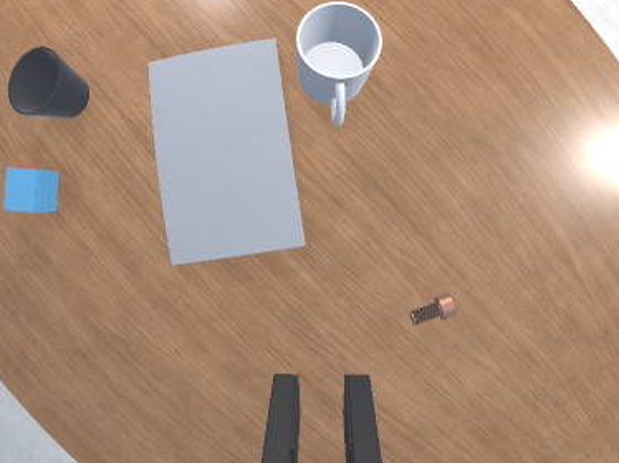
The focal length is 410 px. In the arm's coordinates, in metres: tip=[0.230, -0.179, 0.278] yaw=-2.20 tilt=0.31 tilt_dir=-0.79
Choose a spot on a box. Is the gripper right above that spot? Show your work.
Box: at (224, 152)
Going straight down, the gripper lands at: (307, 257)
Gap right in the image ≈ -0.098 m
Gap up in the image ≈ 0.123 m
Image right, in the arm's axes = (cos(yaw), sin(yaw)) = (cos(-2.20), sin(-2.20)) = (-0.589, -0.808)
Image up, in the arm's axes = (-sin(yaw), cos(yaw)) = (0.808, -0.589)
Move = gap right · image right + gap up · image up = -0.098 · (-0.589, -0.808) + 0.123 · (0.808, -0.589) = (0.157, 0.007) m
Goal = tip + move = (0.230, -0.179) + (0.157, 0.007) = (0.387, -0.172) m
Distance to move = √(0.157² + 0.007²) = 0.157 m
Lined up (within 0.02 m)? 0.157 ≥ 0.02, so no
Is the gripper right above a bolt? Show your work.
Bolt: at (436, 308)
Going straight down, the gripper lands at: (307, 257)
Gap right in the image ≈ 0.158 m
Gap up in the image ≈ -0.062 m
Image right, in the arm's axes = (cos(yaw), sin(yaw)) = (cos(-2.20), sin(-2.20)) = (-0.589, -0.808)
Image up, in the arm's axes = (-sin(yaw), cos(yaw)) = (0.808, -0.589)
Move = gap right · image right + gap up · image up = 0.158 · (-0.589, -0.808) + (-0.062) · (0.808, -0.589) = (-0.143, -0.091) m
Goal = tip + move = (0.230, -0.179) + (-0.143, -0.091) = (0.087, -0.270) m
Distance to move = √((-0.143)² + (-0.091)²) = 0.169 m
Lined up (within 0.02 m)? 0.169 ≥ 0.02, so no
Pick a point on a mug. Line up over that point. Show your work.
Mug: at (336, 52)
Going straight down, the gripper lands at: (307, 257)
Gap right in the image ≈ 0.033 m
Gap up in the image ≈ 0.254 m
Image right, in the arm's axes = (cos(yaw), sin(yaw)) = (cos(-2.20), sin(-2.20)) = (-0.589, -0.808)
Image up, in the arm's axes = (-sin(yaw), cos(yaw)) = (0.808, -0.589)
Move = gap right · image right + gap up · image up = 0.033 · (-0.589, -0.808) + 0.254 · (0.808, -0.589) = (0.186, -0.176) m
Goal = tip + move = (0.230, -0.179) + (0.186, -0.176) = (0.416, -0.355) m
Distance to move = √(0.186² + (-0.176)²) = 0.256 m
Already lined up (within 0.02 m)? 0.256 ≥ 0.02, so no
